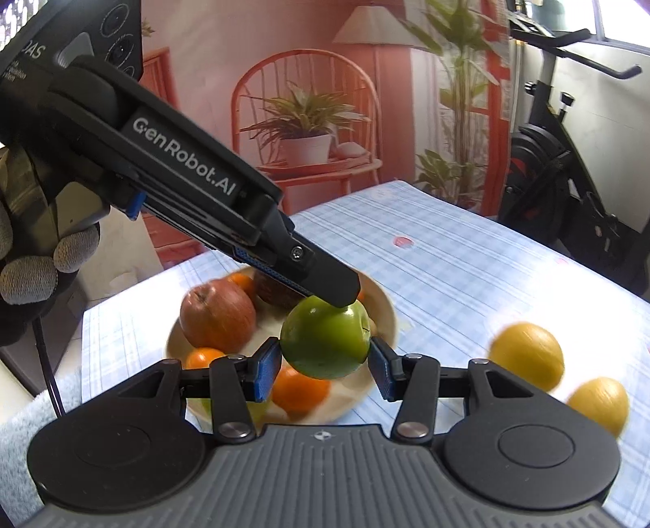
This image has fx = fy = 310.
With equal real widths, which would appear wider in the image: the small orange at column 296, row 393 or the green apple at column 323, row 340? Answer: the green apple
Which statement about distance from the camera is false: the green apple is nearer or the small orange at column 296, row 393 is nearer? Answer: the small orange is nearer
